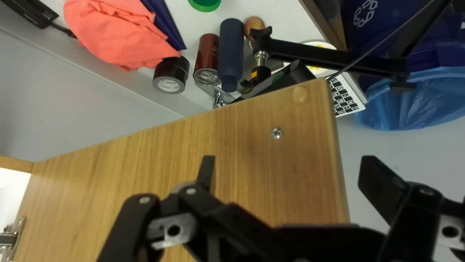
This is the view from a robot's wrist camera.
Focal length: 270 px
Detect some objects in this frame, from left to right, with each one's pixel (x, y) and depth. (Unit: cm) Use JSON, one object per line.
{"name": "orange cloth", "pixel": [124, 33], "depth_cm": 77.4}
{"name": "dark blue fabric", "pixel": [164, 20], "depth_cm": 77.0}
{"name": "black tape roll", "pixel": [170, 76], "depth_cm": 90.5}
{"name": "red metal can", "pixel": [205, 72], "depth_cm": 78.7}
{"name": "dark blue bottle", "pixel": [230, 50], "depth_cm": 73.6}
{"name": "brown wooden ball", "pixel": [255, 22], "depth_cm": 74.9}
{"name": "checkered calibration board", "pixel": [346, 102], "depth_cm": 113.8}
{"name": "blue trash bin", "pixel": [436, 65], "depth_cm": 105.9}

